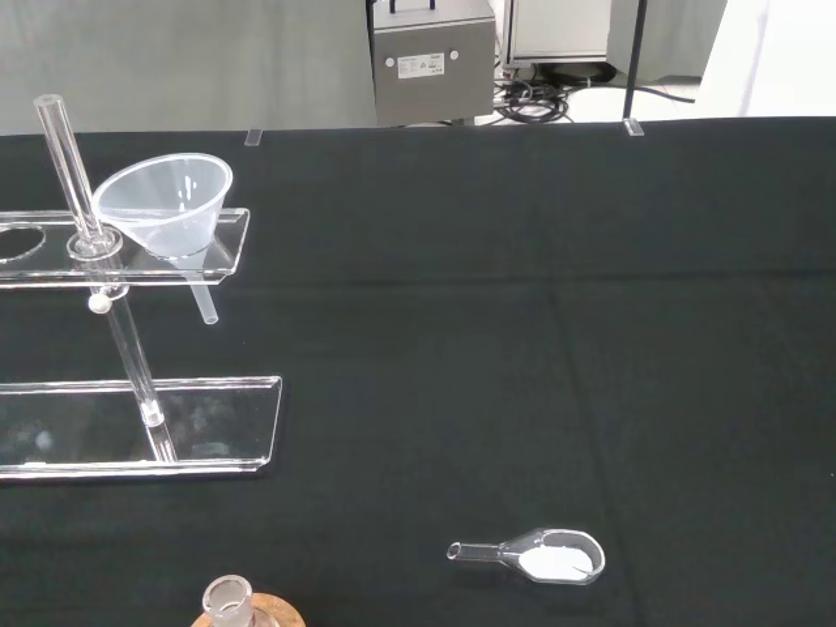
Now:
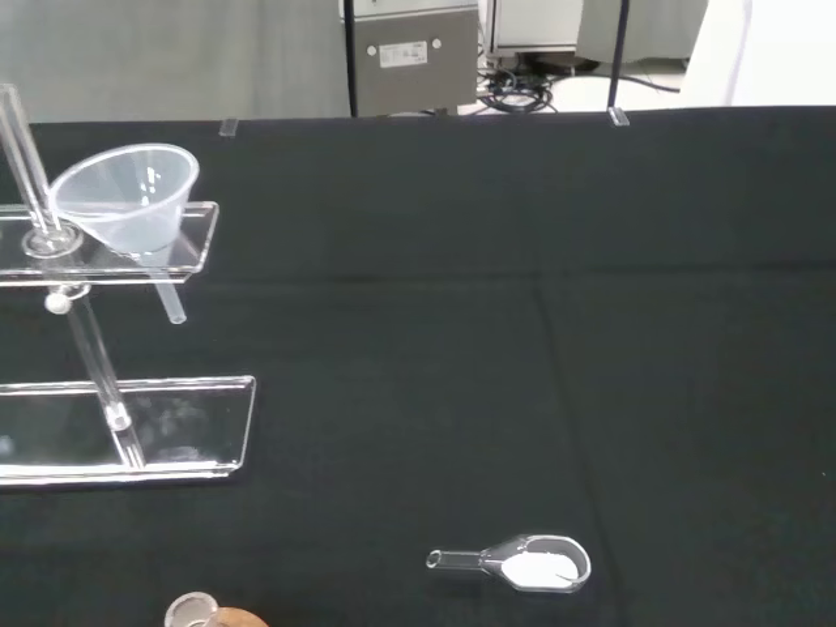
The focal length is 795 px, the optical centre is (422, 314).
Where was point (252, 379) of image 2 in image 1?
[279, 379]
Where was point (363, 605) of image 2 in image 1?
[386, 593]
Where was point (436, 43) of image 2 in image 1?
[454, 55]
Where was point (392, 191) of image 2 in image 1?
[412, 199]
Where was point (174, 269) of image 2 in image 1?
[209, 272]
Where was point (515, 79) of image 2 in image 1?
[531, 89]
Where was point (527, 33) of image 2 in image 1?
[545, 44]
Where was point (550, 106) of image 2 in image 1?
[566, 116]
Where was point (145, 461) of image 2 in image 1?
[178, 456]
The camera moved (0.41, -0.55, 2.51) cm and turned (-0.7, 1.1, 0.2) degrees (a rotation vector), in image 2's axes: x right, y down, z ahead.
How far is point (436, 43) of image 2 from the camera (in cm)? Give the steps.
In image 1: (454, 55)
Lens distortion: small
Corrected for the turn = (454, 55) rotated by (0.7, -1.1, -0.2) degrees = (438, 44)
Parallax in x = 438 - 436 = 2 px, too small to triangulate
Depth ≈ 166.5 cm
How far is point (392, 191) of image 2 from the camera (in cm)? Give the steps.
In image 1: (412, 199)
Lens distortion: small
Corrected for the turn = (412, 199) rotated by (0.7, -1.1, -0.2) degrees = (396, 189)
Parallax in x = 396 - 392 = 4 px, too small to triangulate
Depth ≈ 90.2 cm
